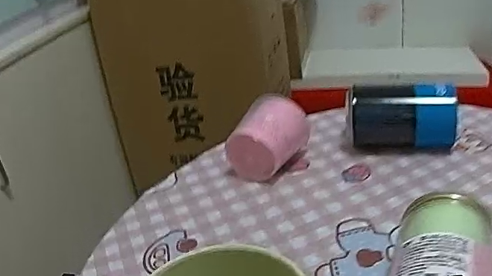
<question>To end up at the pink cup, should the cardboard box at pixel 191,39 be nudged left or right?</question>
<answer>Right</answer>
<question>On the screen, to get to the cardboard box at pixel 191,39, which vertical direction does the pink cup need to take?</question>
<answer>Up</answer>
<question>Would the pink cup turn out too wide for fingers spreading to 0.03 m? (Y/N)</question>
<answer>Y</answer>
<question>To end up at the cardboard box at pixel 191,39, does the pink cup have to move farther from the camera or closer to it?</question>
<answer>Farther</answer>
